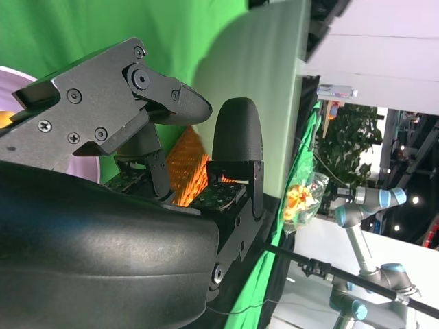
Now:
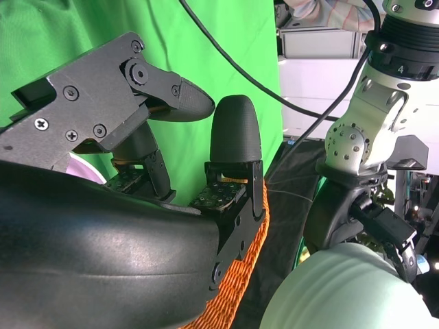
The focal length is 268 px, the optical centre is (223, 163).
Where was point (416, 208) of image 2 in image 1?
[402, 147]
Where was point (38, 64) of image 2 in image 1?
out of view
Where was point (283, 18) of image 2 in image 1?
out of view
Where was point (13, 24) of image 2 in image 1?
out of view
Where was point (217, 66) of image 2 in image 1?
out of view
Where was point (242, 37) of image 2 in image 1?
out of view
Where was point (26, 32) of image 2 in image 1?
out of view
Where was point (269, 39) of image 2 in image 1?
out of view
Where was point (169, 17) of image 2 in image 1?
out of view
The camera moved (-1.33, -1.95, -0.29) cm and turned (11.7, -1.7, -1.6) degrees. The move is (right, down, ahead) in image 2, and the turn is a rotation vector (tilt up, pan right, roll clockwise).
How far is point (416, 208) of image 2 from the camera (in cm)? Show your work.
Match in image 1: (402, 147)
Lens distortion: small
Corrected for the turn = (402, 147) rotated by (-11.7, 1.7, 1.6) degrees = (415, 208)
Shift in x = 415 - 416 = -1 px, too small to triangulate
Depth by eye ~ 462.6 cm
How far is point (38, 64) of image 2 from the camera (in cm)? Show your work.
Match in image 1: out of view, so can't triangulate
Depth by eye ~ 20.9 cm
